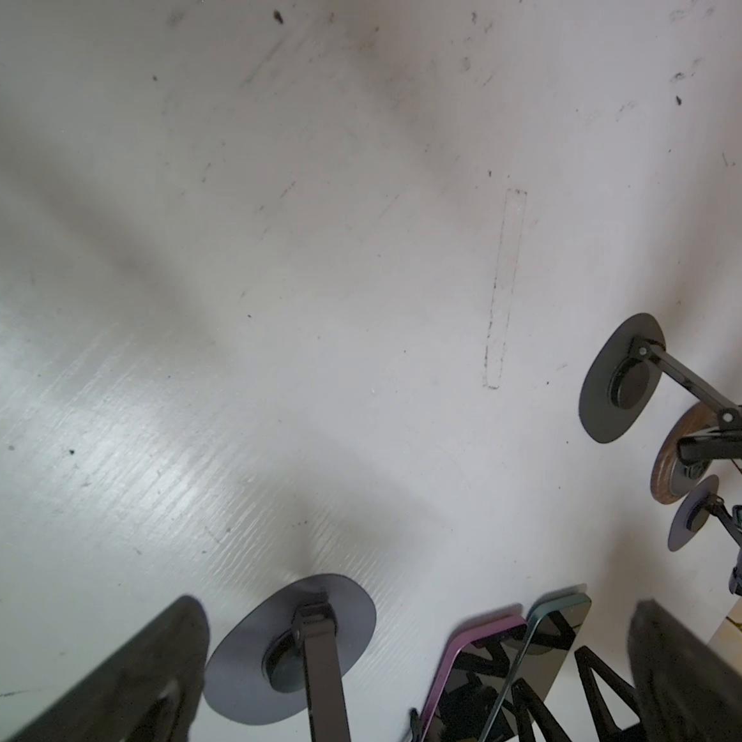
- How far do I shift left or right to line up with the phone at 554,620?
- 10.8 centimeters right.
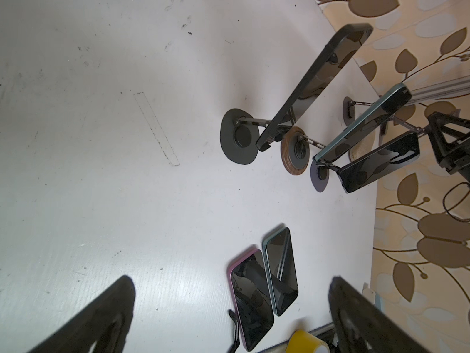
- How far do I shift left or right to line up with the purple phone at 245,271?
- 2.2 centimeters right.
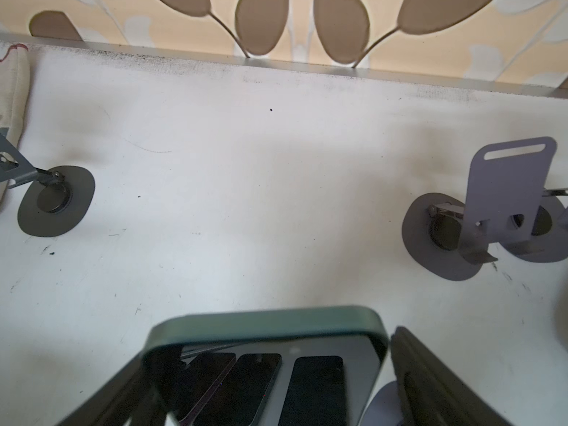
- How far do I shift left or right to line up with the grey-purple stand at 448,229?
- 16.7 centimeters right.
